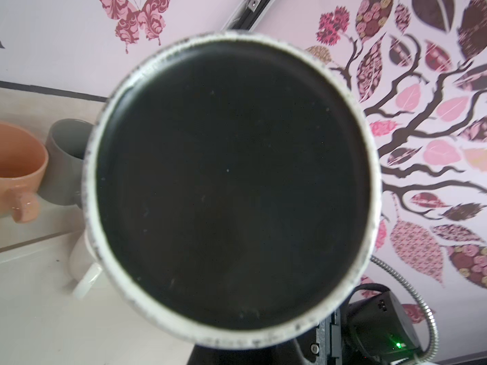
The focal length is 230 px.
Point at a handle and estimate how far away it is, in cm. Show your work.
Position in the image: (25, 198)
Opposite edges: (24, 188), (26, 222)
Apparent size = sqrt((26 - 24)^2 + (222 - 188)^2) = 34 px
Real size ≈ 4.0 cm
Depth = focal length * real size / apparent size = 230 * 4.0 / 34 = 27.1 cm
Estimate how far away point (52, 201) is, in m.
0.369
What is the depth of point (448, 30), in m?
0.492
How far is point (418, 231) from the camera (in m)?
0.570
